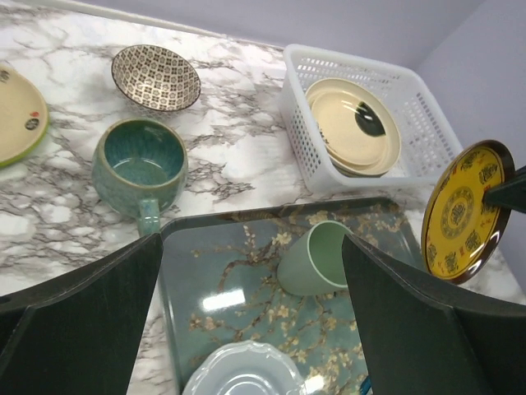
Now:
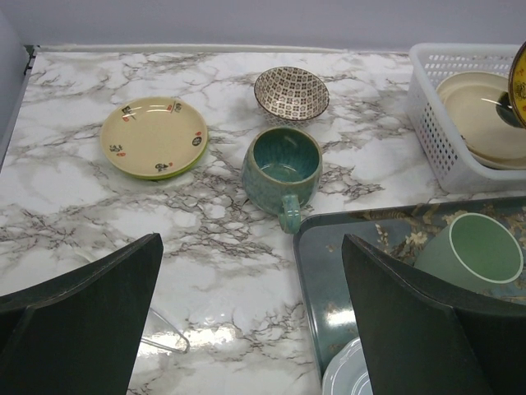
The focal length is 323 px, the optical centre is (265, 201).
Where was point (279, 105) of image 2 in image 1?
[144, 89]
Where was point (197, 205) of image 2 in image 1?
[31, 206]
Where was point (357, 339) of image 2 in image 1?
[219, 350]
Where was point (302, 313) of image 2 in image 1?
[161, 328]
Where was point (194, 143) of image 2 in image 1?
[28, 126]
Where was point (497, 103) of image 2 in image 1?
[356, 111]
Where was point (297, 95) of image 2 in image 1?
[166, 79]
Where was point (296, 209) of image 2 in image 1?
[155, 215]
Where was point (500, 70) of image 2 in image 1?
[359, 80]
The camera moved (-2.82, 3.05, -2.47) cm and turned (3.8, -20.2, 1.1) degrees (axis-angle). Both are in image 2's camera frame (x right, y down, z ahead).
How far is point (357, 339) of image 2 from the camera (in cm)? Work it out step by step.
Match in image 1: (219, 350)
Lens distortion: small
Without the rotation = (219, 350) rotated by (-3.8, 20.2, -1.1) degrees = (338, 379)
Parallax in y = 379 - 339 = 40 px
Pixels from centre = 379 - 201 = 178 px
Depth = (focal length * move down - pixels from centre * move ahead) / parallax = (323 * 3.05 - 178 * (-2.47)) / 40 = (985.15 - (-439.66)) / 40 = 1424.81 / 40 = 35.6 cm
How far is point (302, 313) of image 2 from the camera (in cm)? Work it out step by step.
Match in image 1: (161, 328)
Lens distortion: small
Without the rotation = (161, 328) rotated by (-3.8, 20.2, -1.1) degrees = (280, 348)
Parallax in y = 348 - 313 = 35 px
Pixels from centre = 348 - 201 = 147 px
Depth = (focal length * move down - pixels from centre * move ahead) / parallax = (323 * 3.05 - 147 * (-2.47)) / 35 = (985.15 - (-363.09)) / 35 = 1348.24 / 35 = 38.5 cm
